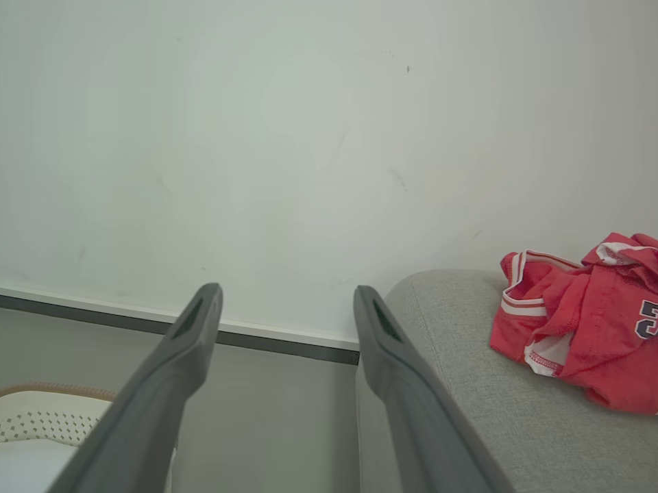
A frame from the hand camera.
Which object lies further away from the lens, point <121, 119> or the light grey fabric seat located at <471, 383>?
Probably point <121, 119>.

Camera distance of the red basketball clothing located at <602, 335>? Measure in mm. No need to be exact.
It's about 276mm away.

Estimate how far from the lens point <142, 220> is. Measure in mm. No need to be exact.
Close to 638mm.

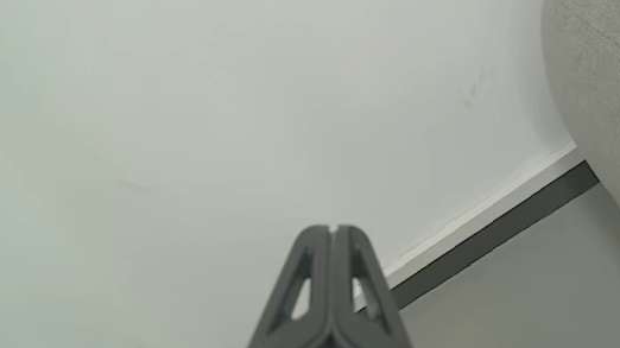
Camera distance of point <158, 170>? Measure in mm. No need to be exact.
It's about 658mm away.

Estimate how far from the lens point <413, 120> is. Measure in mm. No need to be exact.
Close to 641mm.

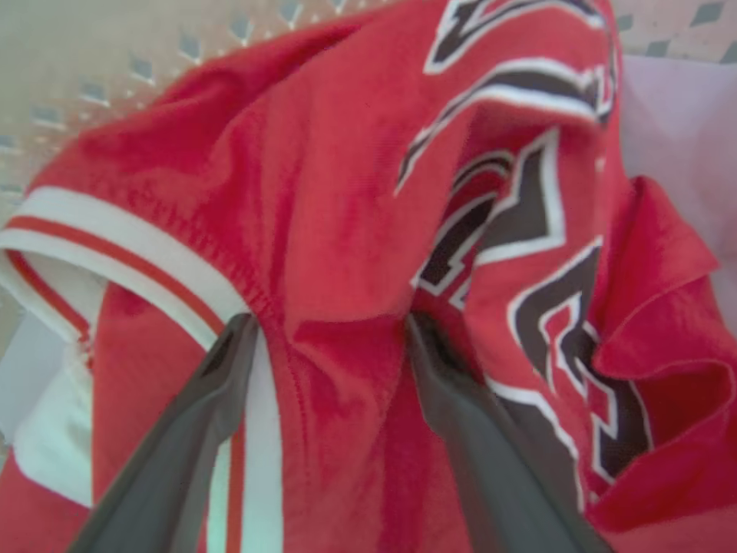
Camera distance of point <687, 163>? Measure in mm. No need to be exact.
It's about 124mm away.

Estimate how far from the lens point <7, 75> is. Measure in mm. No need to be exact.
Close to 161mm.

